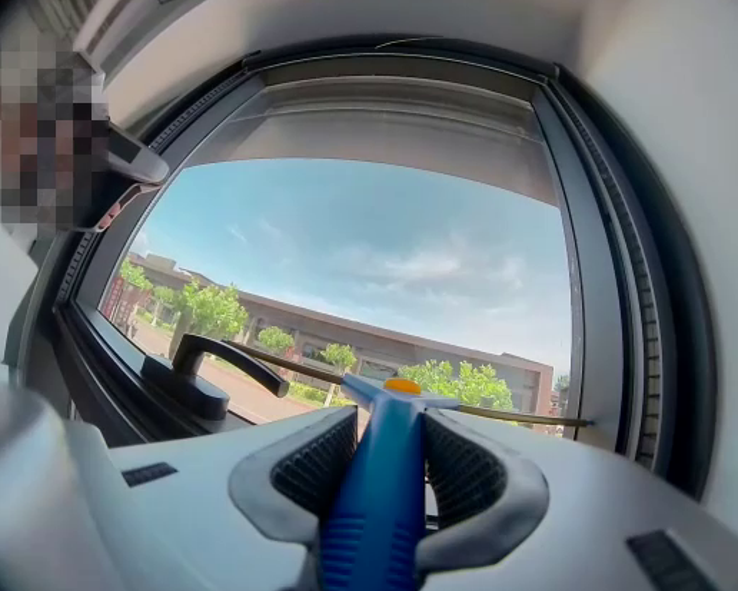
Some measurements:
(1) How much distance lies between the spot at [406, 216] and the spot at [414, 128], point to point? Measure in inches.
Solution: roughly 10.6 inches
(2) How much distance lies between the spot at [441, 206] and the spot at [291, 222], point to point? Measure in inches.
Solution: roughly 12.5 inches
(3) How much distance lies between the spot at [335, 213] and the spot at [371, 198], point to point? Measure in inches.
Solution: roughly 3.2 inches
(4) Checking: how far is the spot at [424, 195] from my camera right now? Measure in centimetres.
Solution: roughly 40.7 centimetres
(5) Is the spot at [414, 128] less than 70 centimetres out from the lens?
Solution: yes
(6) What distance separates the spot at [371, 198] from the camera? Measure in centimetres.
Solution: roughly 42.4 centimetres
